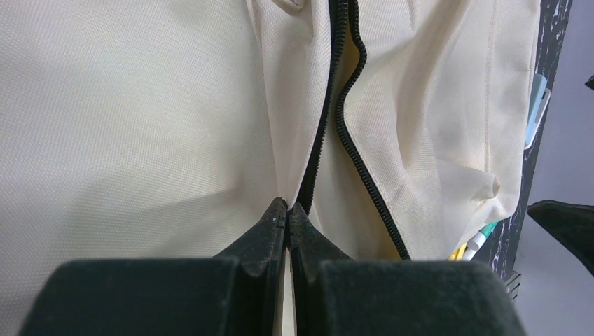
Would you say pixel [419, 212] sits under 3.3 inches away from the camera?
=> Nope
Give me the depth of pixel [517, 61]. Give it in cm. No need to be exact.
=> 23 centimeters
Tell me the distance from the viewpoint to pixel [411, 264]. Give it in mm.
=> 33 millimeters
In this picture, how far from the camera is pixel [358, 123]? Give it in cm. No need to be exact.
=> 15 centimeters
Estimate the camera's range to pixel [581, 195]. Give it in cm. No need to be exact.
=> 56 centimeters
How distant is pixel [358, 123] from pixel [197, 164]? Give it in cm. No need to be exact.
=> 8 centimeters
